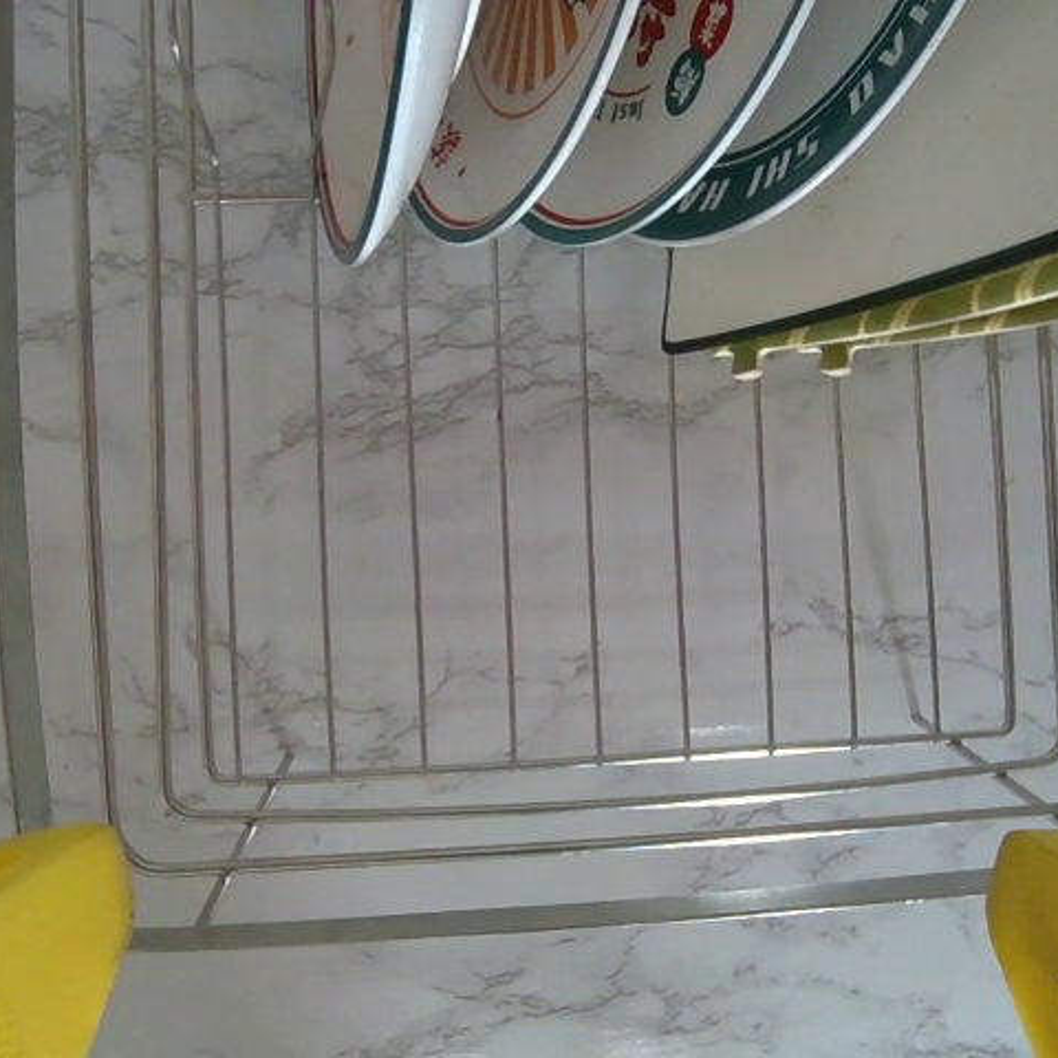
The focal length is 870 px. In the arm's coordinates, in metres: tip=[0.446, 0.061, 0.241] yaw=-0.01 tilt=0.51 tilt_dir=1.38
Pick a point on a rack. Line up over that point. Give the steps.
Rack: pixel (1, 441)
Where the gripper would land: (499, 678)
Offset right in the picture ≈ -0.176 m
Offset up in the picture ≈ 0.083 m
Picture right, in the arm's axes = (cos(yaw), sin(yaw)) = (cos(-0.01), sin(-0.01)) = (1.000, -0.010)
Picture up, in the arm's axes = (-sin(yaw), cos(yaw)) = (0.010, 1.000)
Move = offset right × picture right + offset up × picture up = -0.176 × (1.000, -0.010) + 0.083 × (0.010, 1.000) = (-0.175, 0.085) m
Goal = tip + move = (0.446, 0.061) + (-0.175, 0.085) = (0.271, 0.146) m
Distance to move = √((-0.175)² + 0.085²) = 0.195 m
Lined up before moving (within 0.02 m)? 0.195 ≥ 0.02, so no
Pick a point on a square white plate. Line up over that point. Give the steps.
Square white plate: pixel (997, 155)
Where the gripper would land: (499, 678)
Offset right in the picture ≈ 0.112 m
Offset up in the picture ≈ 0.134 m
Picture right, in the arm's axes = (cos(yaw), sin(yaw)) = (cos(-0.01), sin(-0.01)) = (1.000, -0.010)
Picture up, in the arm's axes = (-sin(yaw), cos(yaw)) = (0.010, 1.000)
Move = offset right × picture right + offset up × picture up = 0.112 × (1.000, -0.010) + 0.134 × (0.010, 1.000) = (0.113, 0.133) m
Goal = tip + move = (0.446, 0.061) + (0.113, 0.133) = (0.559, 0.194) m
Distance to move = √(0.113² + 0.133²) = 0.175 m
Lined up before moving (within 0.02 m)? 0.175 ≥ 0.02, so no
